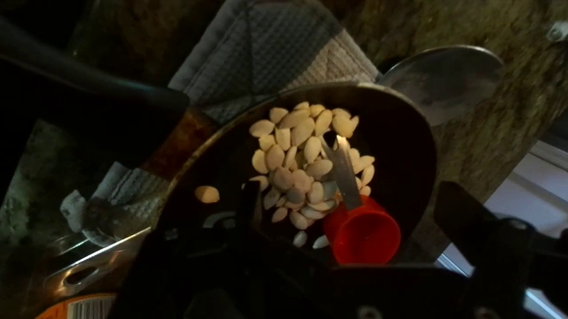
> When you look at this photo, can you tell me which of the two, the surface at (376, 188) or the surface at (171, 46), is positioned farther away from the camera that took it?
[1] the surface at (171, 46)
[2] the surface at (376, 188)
[2]
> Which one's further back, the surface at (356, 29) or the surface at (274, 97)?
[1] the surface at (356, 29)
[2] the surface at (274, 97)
[1]
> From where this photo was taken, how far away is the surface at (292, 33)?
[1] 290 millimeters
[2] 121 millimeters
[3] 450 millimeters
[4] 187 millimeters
[4]
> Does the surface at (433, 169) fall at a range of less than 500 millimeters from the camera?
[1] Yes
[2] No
[1]
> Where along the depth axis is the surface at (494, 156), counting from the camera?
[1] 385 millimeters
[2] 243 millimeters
[1]
